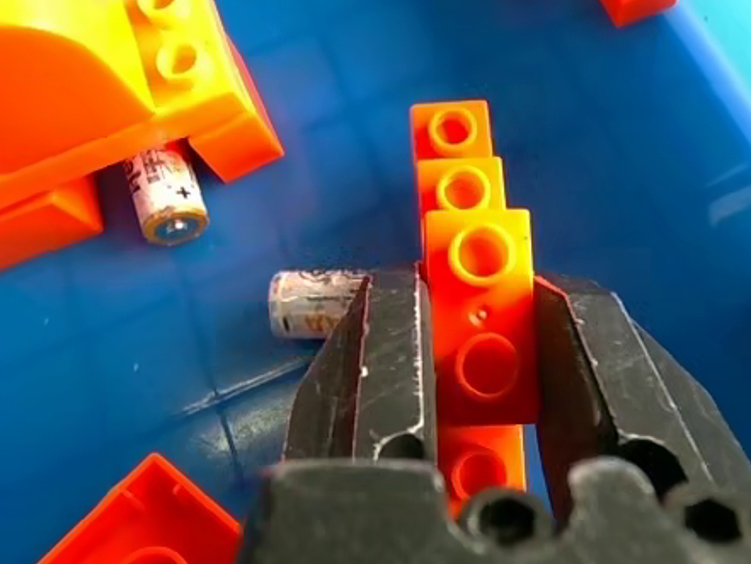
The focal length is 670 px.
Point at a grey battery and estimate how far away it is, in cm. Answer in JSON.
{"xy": [314, 302], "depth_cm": 13.0}
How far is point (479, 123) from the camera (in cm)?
12.6
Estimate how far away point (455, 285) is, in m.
0.10
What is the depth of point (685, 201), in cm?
13.6
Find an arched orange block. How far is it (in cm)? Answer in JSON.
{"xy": [9, 29], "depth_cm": 9.8}
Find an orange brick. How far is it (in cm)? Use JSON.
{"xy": [479, 271], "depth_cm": 10.4}
